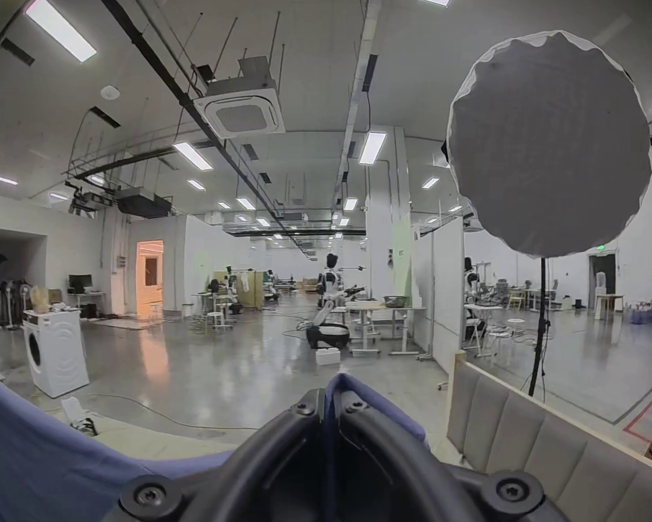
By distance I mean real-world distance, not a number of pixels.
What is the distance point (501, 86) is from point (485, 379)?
3.069ft

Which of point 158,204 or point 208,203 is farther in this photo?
point 208,203

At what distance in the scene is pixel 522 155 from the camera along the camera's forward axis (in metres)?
0.600

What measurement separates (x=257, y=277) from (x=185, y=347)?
10.755 ft

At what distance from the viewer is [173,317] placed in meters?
6.126

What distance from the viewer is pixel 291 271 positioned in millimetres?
7320

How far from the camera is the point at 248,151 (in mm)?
7007

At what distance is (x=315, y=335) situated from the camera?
388.8cm

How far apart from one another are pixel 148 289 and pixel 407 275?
712.6cm

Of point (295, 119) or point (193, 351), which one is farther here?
point (295, 119)

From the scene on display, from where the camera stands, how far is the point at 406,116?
538.0 centimetres

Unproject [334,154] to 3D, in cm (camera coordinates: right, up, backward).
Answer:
(24.7, 323.3, -724.9)

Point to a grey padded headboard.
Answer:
(553, 442)

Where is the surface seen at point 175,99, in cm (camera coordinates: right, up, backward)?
(-337.1, 367.0, -430.5)

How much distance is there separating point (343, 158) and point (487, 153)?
5954mm

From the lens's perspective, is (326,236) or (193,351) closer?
(193,351)

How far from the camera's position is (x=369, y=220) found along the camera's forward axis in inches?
240.27

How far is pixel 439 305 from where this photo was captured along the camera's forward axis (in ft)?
9.747

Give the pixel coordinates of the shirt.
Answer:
(44, 461)
